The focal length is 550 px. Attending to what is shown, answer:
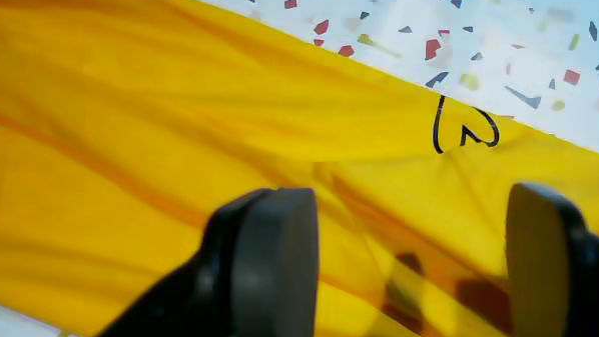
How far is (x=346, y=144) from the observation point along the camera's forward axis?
0.334m

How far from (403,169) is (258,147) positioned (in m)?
0.086

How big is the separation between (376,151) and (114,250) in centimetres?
15.6

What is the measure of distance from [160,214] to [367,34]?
171mm

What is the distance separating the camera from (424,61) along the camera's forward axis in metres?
0.355

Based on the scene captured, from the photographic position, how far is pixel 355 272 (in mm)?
299

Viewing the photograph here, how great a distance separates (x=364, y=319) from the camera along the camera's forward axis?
0.947ft

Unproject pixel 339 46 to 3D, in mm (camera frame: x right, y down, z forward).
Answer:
(27, -77, 366)

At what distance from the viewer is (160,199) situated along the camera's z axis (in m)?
0.332

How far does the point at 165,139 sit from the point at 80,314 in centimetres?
10.7

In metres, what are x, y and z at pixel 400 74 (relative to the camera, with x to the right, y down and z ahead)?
(0.065, -0.059, 0.353)

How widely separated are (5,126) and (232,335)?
0.315 m

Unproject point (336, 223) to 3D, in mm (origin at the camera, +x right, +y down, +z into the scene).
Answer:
(21, 31, 311)

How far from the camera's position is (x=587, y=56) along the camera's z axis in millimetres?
344

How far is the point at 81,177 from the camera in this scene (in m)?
0.340

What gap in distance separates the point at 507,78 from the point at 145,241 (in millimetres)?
239

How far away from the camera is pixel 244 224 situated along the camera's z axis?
92 mm

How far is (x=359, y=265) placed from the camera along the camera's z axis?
0.300m
